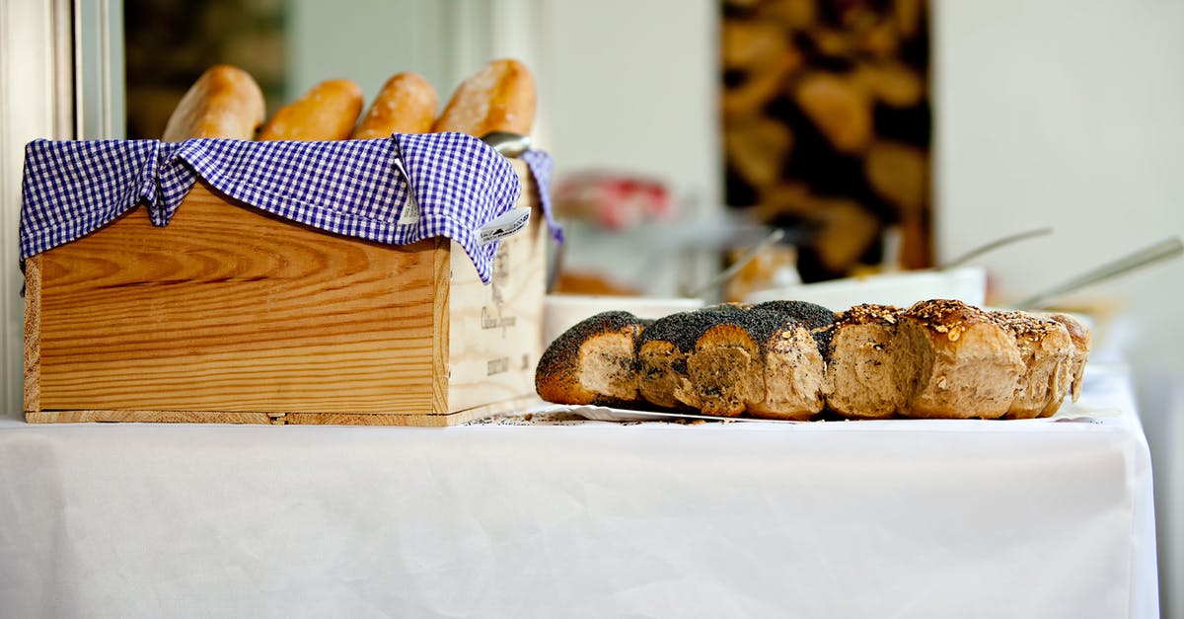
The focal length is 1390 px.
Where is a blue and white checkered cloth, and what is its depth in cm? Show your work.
Position in the image: (280, 185)
Edge pixels: (25, 185), (546, 190)
Span in the image = √((546 - 25)² + (190 - 185)²) = 521 px
True span ≈ 34.0 cm
Distance = focal length × true span / span in the image = 1390 × 34.0 / 521 = 90.7 cm
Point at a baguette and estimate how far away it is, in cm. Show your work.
Position in the image: (491, 101)
Edge pixels: (432, 128), (534, 83)
Span in the image = √((534 - 432)² + (128 - 83)²) = 111 px
True span ≈ 8.5 cm
Distance = focal length × true span / span in the image = 1390 × 8.5 / 111 = 106.4 cm
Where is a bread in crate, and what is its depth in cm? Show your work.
Position in the image: (277, 272)
Edge pixels: (26, 277), (543, 269)
Span in the image = √((543 - 26)² + (277 - 269)²) = 517 px
True span ≈ 34.1 cm
Distance = focal length × true span / span in the image = 1390 × 34.1 / 517 = 91.7 cm
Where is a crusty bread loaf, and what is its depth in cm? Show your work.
Position in the image: (821, 361)
Edge pixels: (541, 361), (1081, 361)
Span in the image = 1081 - 541 = 540 px
True span ≈ 33.4 cm
Distance = focal length × true span / span in the image = 1390 × 33.4 / 540 = 86.0 cm
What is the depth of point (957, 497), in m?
0.773
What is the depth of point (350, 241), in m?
0.903
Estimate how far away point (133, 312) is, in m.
0.938
